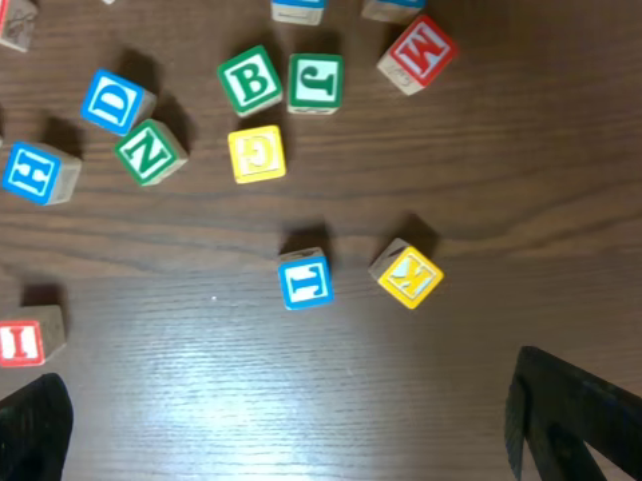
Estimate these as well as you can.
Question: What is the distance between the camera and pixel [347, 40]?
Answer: 27.8cm or so.

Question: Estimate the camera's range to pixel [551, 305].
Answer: It's roughly 32.2cm from the lens.

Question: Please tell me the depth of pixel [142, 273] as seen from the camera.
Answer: Maybe 28.9cm.

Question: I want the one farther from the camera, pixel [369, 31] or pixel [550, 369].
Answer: Pixel [369, 31] is further.

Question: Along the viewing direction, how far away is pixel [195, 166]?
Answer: Roughly 28.1cm.

